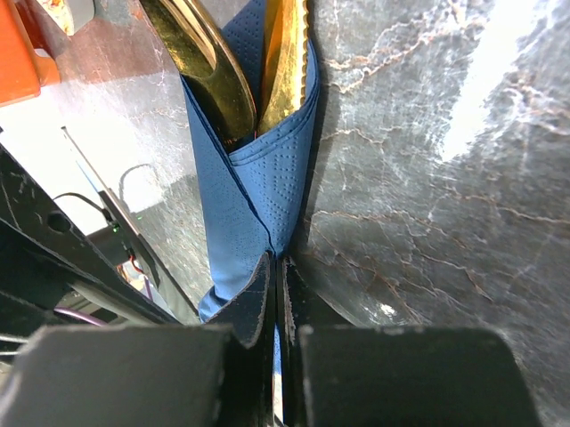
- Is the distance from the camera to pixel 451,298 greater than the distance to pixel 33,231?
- no
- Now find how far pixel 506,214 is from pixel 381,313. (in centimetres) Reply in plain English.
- I'd say 6 cm.
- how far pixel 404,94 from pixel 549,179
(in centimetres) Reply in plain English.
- Around 3 cm.
